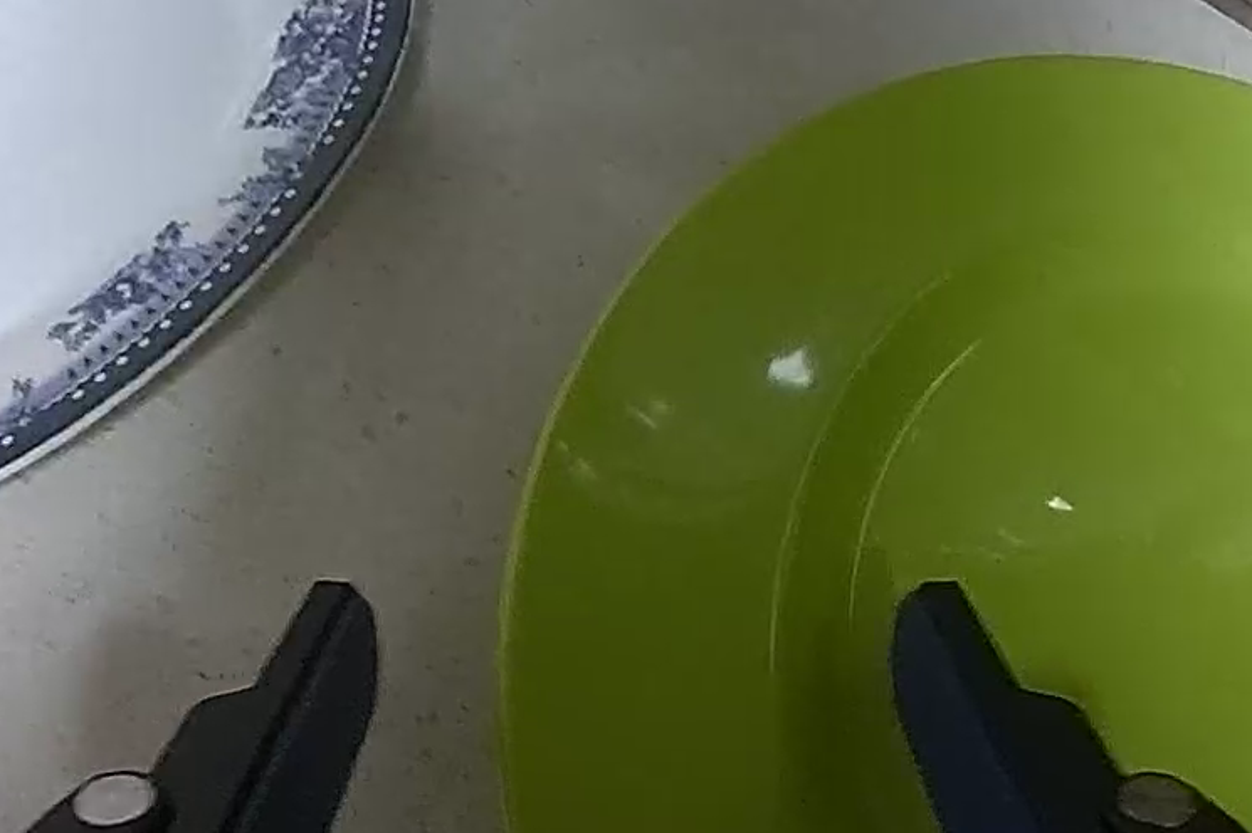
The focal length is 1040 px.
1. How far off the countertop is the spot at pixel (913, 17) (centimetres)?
0.0 cm
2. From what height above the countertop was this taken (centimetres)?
12.4 cm
